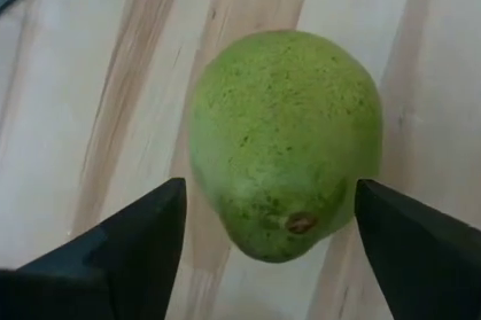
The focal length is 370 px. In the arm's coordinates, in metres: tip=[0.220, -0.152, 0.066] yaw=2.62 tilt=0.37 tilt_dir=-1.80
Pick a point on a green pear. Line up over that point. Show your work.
Green pear: pixel (285, 143)
Spot straight below the gripper: (273, 194)
Gap right in the image: about 0.003 m
Gap up in the image: about 0.015 m
Image right, in the arm's axes = (cos(yaw), sin(yaw)) = (cos(2.62), sin(2.62)) = (-0.867, 0.498)
Image up, in the arm's axes = (-sin(yaw), cos(yaw)) = (-0.498, -0.867)
Move = gap right * image right + gap up * image up = 0.003 * (-0.867, 0.498) + 0.015 * (-0.498, -0.867) = (-0.010, -0.012) m
Target = tip + move = (0.220, -0.152) + (-0.010, -0.012) = (0.210, -0.164) m
Length of the move = sqrt((-0.010)^2 + (-0.012)^2) = 0.016 m
Lined up before moving (within 0.02 m)? 0.016 < 0.02, so yes
